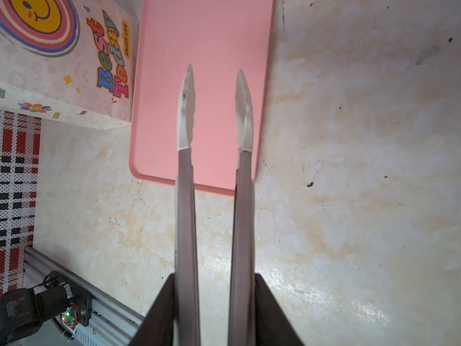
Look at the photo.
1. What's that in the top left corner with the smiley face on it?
It's a pale box printed with a smiley, a rainbow and colourful lettering.
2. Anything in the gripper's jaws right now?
No, nothing
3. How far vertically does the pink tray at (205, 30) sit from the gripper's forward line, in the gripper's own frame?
Up by 13 cm.
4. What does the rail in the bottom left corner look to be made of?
Metal, probably aluminium
